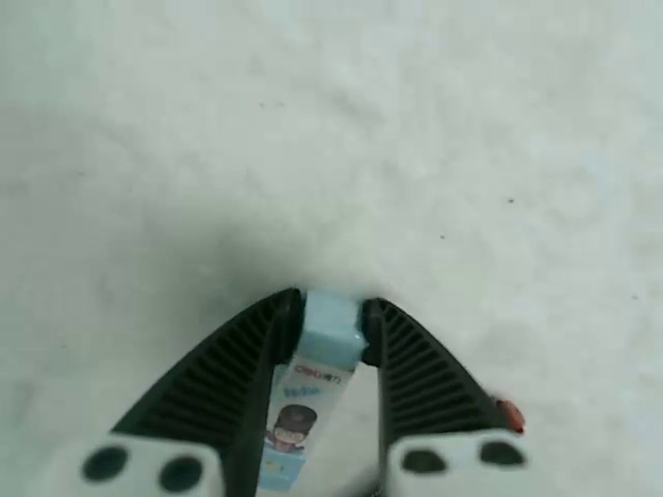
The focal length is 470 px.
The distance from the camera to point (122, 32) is twelve centimetres.
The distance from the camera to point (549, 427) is seventeen centimetres.
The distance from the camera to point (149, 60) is twelve centimetres.
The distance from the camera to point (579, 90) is twelve centimetres.
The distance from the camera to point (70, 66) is twelve centimetres.
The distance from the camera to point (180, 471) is eight centimetres.
